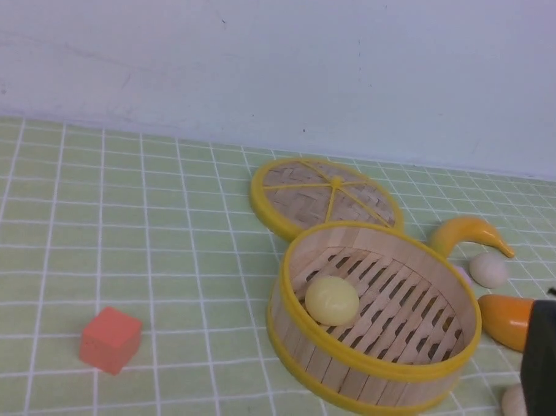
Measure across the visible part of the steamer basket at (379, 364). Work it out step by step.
Real size ≈ 19.4 cm
Opposite edges: (280, 273), (462, 367)
Size in pixels = √((462 - 280)² + (367 - 273)²) = 205 px
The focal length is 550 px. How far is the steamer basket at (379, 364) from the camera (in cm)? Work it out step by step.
Distance from the camera = focal length × real size / size in pixels = 550 × 19.4 / 205 = 52.0 cm
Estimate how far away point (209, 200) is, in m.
0.717
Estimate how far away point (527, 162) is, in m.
1.107
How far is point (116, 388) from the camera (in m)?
0.462
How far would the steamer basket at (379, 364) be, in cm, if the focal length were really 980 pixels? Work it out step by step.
Distance from the camera = focal length × real size / size in pixels = 980 × 19.4 / 205 = 92.7 cm
